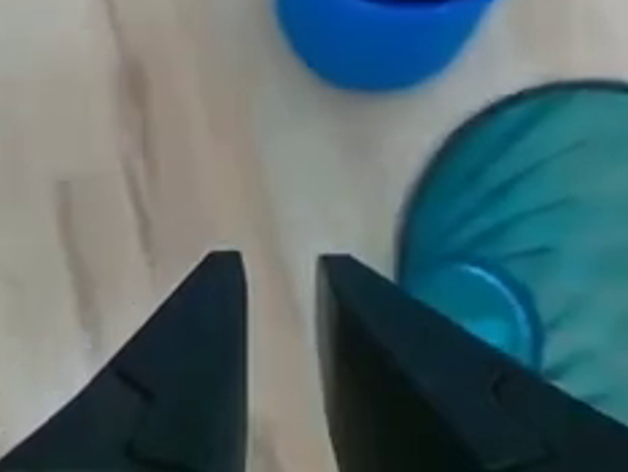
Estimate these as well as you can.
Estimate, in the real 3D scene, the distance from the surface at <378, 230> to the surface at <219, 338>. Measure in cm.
27.1 cm
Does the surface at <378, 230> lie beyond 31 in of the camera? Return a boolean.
false
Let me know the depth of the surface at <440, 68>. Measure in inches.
13.5 in
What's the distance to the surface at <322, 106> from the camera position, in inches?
14.1 in
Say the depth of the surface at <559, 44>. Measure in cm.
37.0 cm
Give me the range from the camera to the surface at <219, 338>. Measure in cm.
8.1 cm
